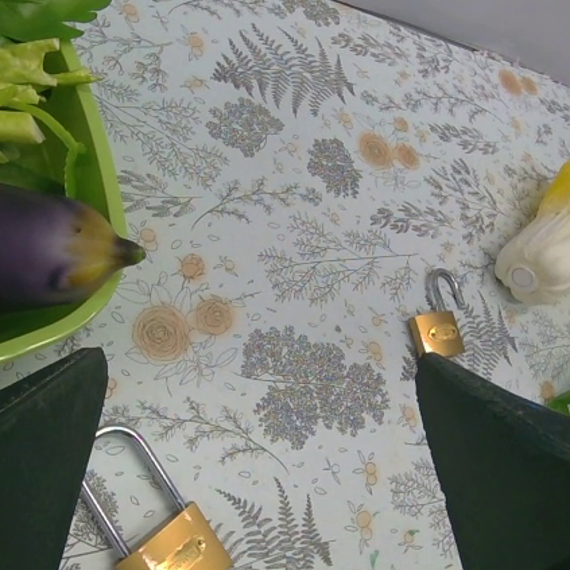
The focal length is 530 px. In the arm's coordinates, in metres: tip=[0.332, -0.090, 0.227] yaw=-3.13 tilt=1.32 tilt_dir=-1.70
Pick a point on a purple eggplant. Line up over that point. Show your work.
Purple eggplant: at (7, 247)
Going straight down, the gripper lands at: (102, 448)
Gap right in the image ≈ -0.072 m
Gap up in the image ≈ 0.066 m
Image right, in the arm's axes = (cos(yaw), sin(yaw)) = (cos(-3.13), sin(-3.13)) = (-1.000, -0.012)
Image up, in the arm's axes = (-sin(yaw), cos(yaw)) = (0.012, -1.000)
Move = gap right * image right + gap up * image up = -0.072 * (-1.000, -0.012) + 0.066 * (0.012, -1.000) = (0.073, -0.065) m
New position = tip + move = (0.332, -0.090) + (0.073, -0.065) = (0.405, -0.155) m
Distance to move = sqrt(0.073^2 + (-0.065)^2) = 0.098 m
Lined up to begin with (within 0.02 m)? 0.098 >= 0.02, so no
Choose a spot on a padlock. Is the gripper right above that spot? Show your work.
Padlock: at (177, 563)
Going straight down, the gripper lands at: (102, 448)
Gap right in the image ≈ 0.046 m
Gap up in the image ≈ -0.064 m
Image right, in the arm's axes = (cos(yaw), sin(yaw)) = (cos(-3.13), sin(-3.13)) = (-1.000, -0.012)
Image up, in the arm's axes = (-sin(yaw), cos(yaw)) = (0.012, -1.000)
Move = gap right * image right + gap up * image up = 0.046 * (-1.000, -0.012) + (-0.064) * (0.012, -1.000) = (-0.047, 0.063) m
New position = tip + move = (0.332, -0.090) + (-0.047, 0.063) = (0.285, -0.027) m
Distance to move = sqrt((-0.047)^2 + 0.063^2) = 0.079 m
Lined up (within 0.02 m)? 0.079 >= 0.02, so no
